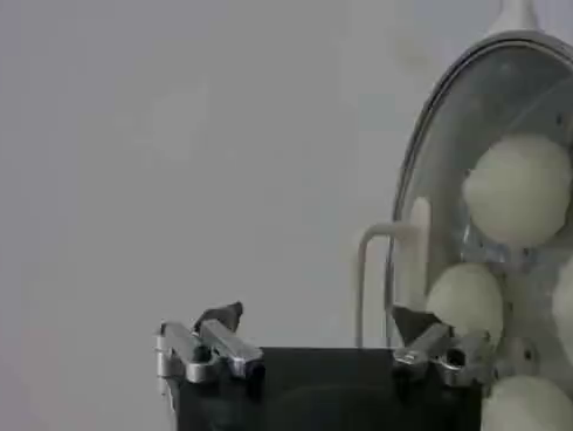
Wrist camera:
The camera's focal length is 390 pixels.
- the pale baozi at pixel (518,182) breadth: 6.2 centimetres
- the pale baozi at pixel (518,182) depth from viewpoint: 23.8 centimetres
